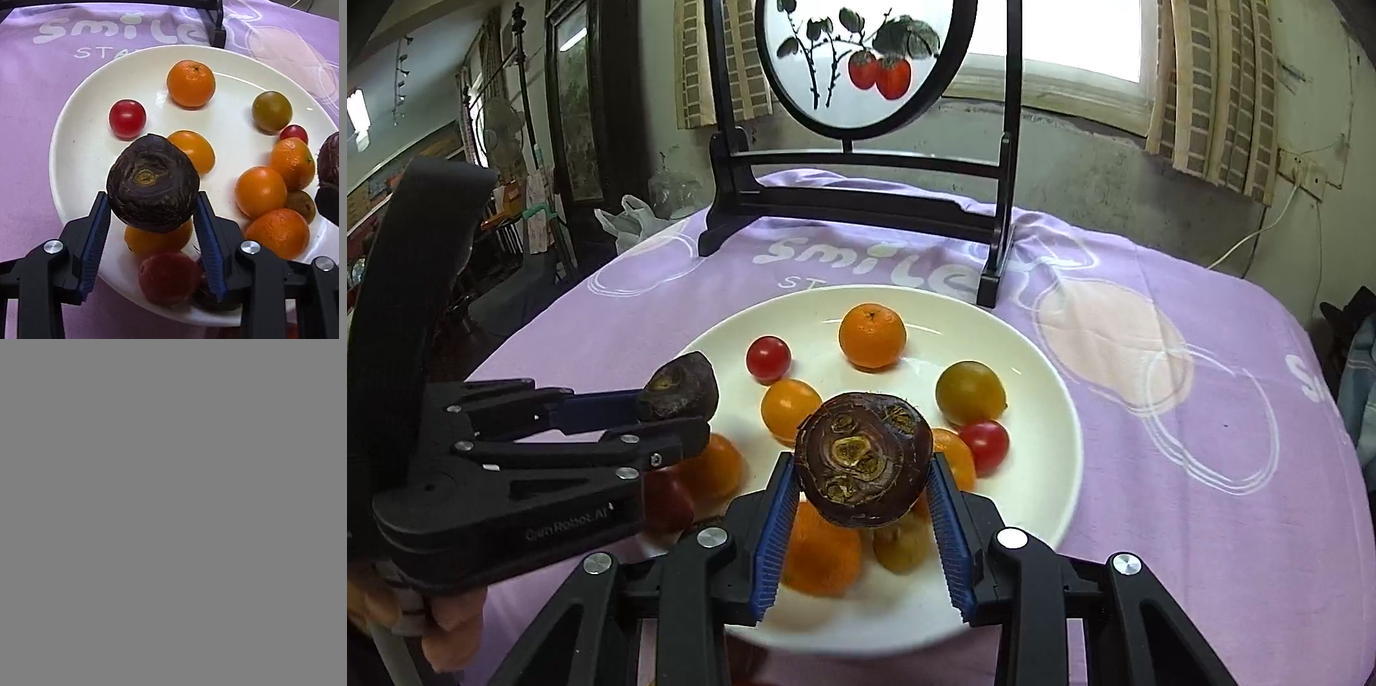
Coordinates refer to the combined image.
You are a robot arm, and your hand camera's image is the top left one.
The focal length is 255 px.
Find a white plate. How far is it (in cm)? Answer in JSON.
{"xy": [88, 95], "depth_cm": 20.9}
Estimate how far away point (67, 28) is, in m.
0.314
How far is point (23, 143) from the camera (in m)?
0.199
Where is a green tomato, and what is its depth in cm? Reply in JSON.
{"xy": [272, 111], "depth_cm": 21.0}
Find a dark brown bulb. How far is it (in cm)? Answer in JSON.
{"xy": [153, 182], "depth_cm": 11.0}
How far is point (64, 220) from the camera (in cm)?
13.6
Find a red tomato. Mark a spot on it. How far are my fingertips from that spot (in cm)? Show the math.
Where the fingertips would meet: at (150, 202), depth ≈ 13.1 cm
Red tomato: at (127, 118), depth ≈ 19.6 cm
Ahead = object depth − fingertip depth = 19.6 − 13.1 = 6.5 cm
Right of the fingertips ≈ -1.8 cm
Down from the fingertips ≈ -4.8 cm
Distance = √(ahead² + right² + down²) = √(6.5² + (-1.8)² + (-4.8)²) = 8.3 cm
